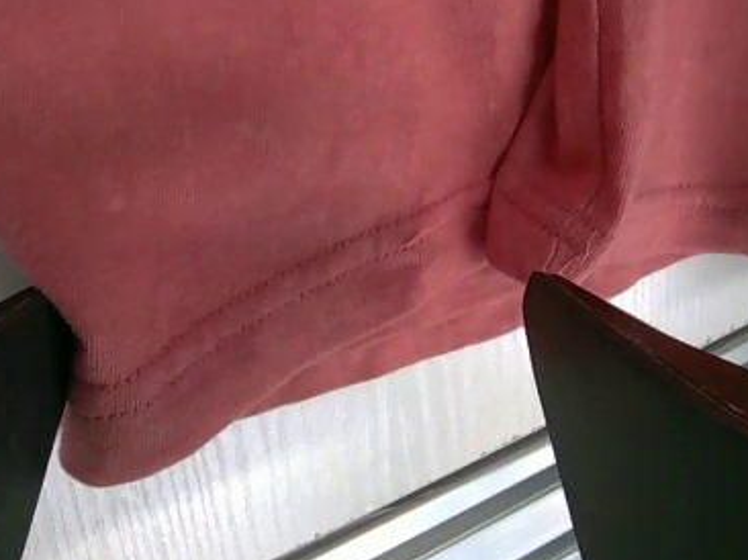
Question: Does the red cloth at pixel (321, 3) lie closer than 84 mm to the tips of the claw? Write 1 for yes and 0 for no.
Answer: 1

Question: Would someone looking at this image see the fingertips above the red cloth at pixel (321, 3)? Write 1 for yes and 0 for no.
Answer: 0

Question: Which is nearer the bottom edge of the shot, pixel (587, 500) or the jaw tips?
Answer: pixel (587, 500)

